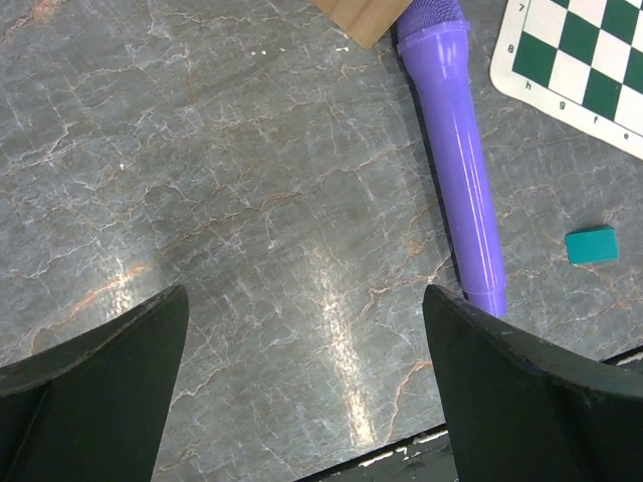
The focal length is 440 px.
> Of the two sideways gaps around the purple cylinder at column 433, row 49, is the gap to the left border the smaller one?
No.
> Which side of the image centre has room free of the green-and-white checkered board at column 616, row 64, right or left?
Left.
> If the photo were rotated a quarter turn counterclockwise, would the green-and-white checkered board at column 616, row 64 end up nearer the top or bottom?
Top.
